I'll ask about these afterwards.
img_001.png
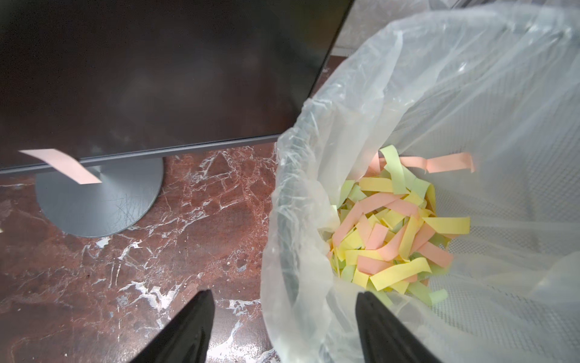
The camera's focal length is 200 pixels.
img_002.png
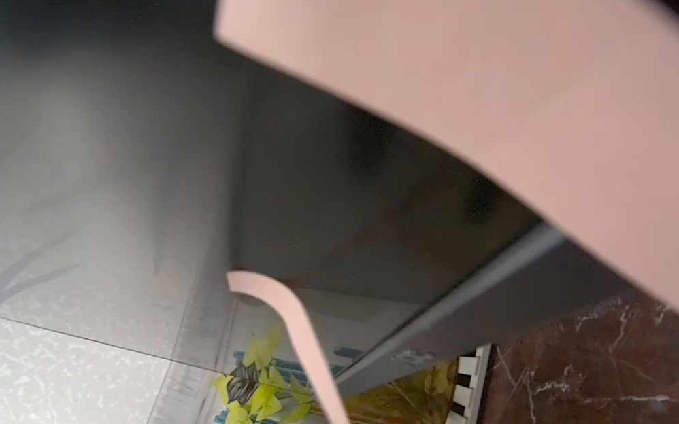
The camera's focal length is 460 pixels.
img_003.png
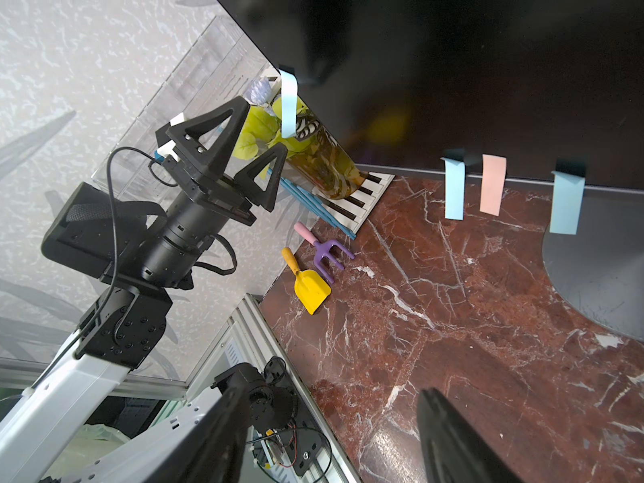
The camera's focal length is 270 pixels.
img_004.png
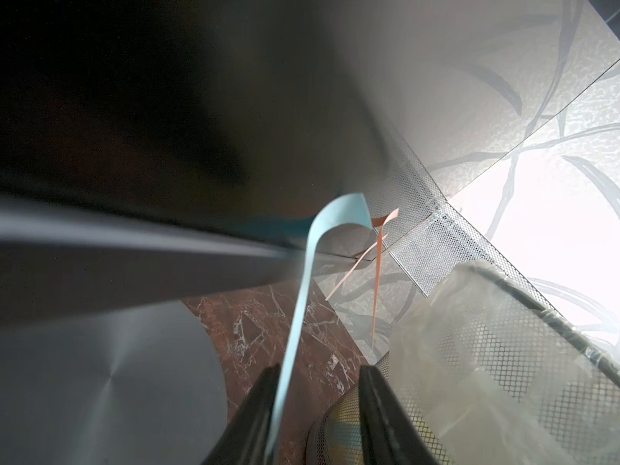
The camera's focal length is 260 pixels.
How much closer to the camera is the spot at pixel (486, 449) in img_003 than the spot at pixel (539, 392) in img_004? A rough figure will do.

0.11 m

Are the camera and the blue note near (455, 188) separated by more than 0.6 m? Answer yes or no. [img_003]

No

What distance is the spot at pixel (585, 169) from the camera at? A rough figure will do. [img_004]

0.60 m

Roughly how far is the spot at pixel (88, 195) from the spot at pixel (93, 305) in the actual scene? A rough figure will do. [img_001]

0.17 m

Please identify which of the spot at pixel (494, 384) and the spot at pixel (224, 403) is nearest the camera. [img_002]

The spot at pixel (494, 384)

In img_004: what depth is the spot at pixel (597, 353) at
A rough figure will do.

0.17 m

